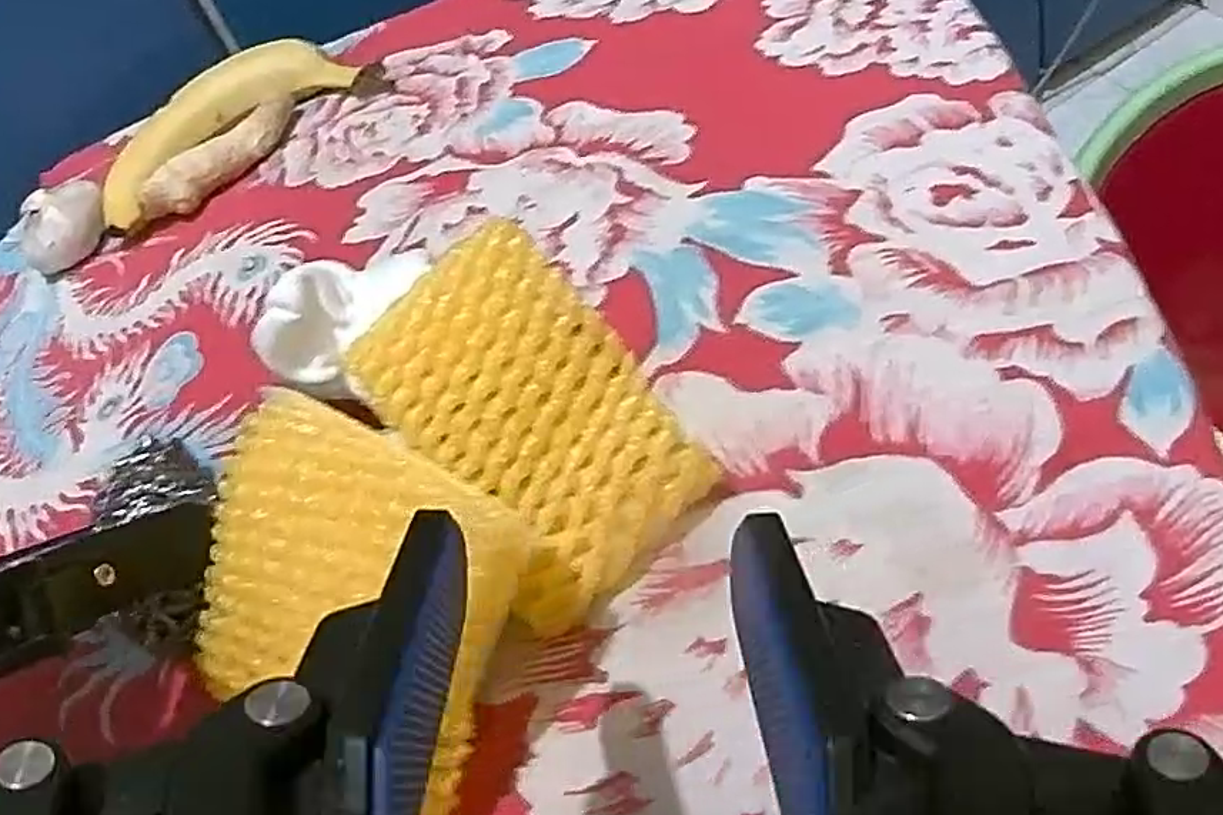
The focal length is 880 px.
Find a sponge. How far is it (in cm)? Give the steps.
Position in the image: (485, 367)
Opposite edges: (420, 282), (636, 566)
Apparent span = sqrt((636 - 420)^2 + (566 - 282)^2) = 357 px
Real span: about 8.3 cm
Distance = focal length * real span / apparent span = 880 * 8.3 / 357 = 20.5 cm
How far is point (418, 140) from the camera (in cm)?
36.0
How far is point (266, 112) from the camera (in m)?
0.400
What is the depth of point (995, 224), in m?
0.228
